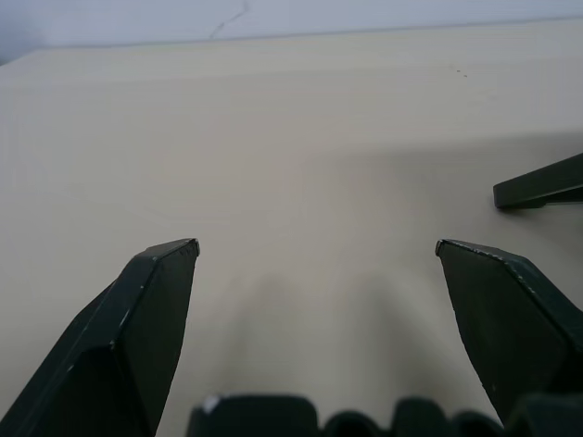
(1) The surface at (489, 393): less than 3.6 cm from camera?
(A) Yes (B) No
Solution: B
(2) Is the surface at (221, 25) located more distant from the camera compared to the surface at (359, 327)?
(A) No (B) Yes
Solution: B
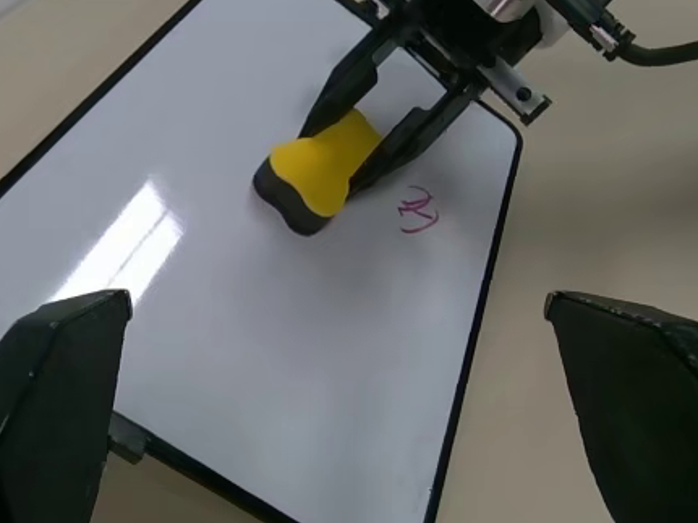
(3) The surface at (423, 502): less than 40 cm from camera?
(A) No (B) Yes
Solution: B
(4) Is the surface at (122, 167) located more distant from the camera compared to the surface at (690, 344)?
(A) Yes (B) No
Solution: A
